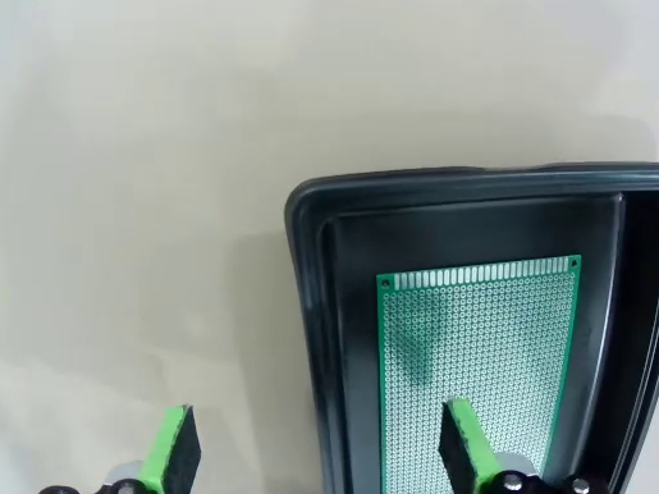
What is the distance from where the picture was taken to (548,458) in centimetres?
18.5

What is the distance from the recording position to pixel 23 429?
16.1cm

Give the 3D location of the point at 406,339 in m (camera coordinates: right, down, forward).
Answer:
(0.027, 0.033, 0.161)

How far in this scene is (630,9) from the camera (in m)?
0.14

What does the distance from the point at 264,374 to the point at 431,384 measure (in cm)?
6.3

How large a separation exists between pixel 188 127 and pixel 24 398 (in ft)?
0.43

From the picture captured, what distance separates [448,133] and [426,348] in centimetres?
7.6

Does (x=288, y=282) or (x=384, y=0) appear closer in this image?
(x=384, y=0)

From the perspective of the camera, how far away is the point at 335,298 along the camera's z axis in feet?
0.50

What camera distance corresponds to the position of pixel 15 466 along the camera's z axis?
0.17 meters

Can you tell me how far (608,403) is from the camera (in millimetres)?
168

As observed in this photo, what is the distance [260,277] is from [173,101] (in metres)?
0.06

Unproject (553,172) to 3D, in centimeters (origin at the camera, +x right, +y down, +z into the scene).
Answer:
(6.4, -2.2, 12.0)

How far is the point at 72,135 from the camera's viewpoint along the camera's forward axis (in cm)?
13.3

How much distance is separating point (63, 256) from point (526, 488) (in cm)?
15.8

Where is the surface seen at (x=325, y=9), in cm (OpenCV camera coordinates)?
(-0.1, -7.4, 13.1)

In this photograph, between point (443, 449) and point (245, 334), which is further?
point (245, 334)

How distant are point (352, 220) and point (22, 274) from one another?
0.12 meters

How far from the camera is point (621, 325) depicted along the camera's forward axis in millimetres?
160

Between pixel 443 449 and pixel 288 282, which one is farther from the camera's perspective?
pixel 288 282

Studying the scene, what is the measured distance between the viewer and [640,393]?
5.90 inches
